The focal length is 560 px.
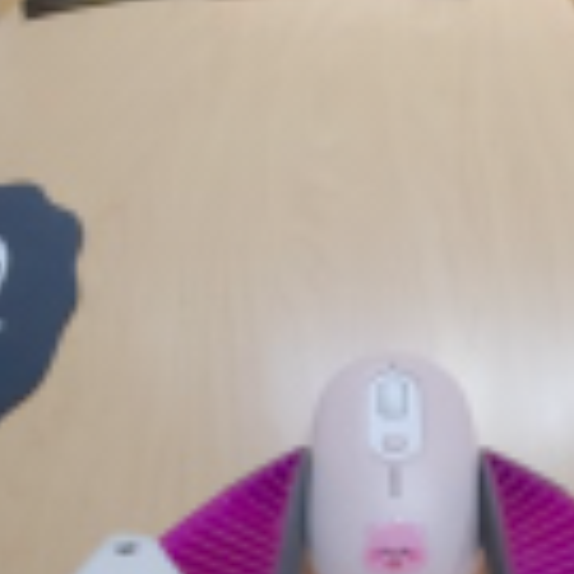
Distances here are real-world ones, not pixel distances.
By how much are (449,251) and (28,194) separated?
27.1 centimetres

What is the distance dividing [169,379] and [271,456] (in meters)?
0.060

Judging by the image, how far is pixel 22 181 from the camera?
1.182ft

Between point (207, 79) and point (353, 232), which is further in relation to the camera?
point (207, 79)

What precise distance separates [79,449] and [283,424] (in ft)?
0.306

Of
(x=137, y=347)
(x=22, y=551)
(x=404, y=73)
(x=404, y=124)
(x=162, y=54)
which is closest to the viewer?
(x=22, y=551)

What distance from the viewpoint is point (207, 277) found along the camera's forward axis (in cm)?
28.3

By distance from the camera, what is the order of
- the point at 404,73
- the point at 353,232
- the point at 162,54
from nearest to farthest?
the point at 353,232 < the point at 404,73 < the point at 162,54

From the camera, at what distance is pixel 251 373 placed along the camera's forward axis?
0.246m

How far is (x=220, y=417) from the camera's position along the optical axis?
0.766 feet

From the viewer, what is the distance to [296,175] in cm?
32.5

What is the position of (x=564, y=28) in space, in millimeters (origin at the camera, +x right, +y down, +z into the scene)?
(248, -237, 426)

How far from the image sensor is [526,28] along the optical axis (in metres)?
0.426

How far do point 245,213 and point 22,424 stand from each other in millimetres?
165

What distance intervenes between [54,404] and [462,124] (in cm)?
29.4

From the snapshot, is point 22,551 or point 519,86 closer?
point 22,551

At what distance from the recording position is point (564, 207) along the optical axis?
0.932 feet

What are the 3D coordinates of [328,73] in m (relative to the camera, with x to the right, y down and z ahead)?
(0.028, -0.160, 0.398)

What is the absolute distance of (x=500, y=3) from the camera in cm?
46.7

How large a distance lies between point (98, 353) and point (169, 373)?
0.040 meters

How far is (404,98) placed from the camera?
0.366 meters

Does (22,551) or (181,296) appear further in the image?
(181,296)

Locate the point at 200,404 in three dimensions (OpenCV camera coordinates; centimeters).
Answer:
(-3.8, 5.1, 23.8)
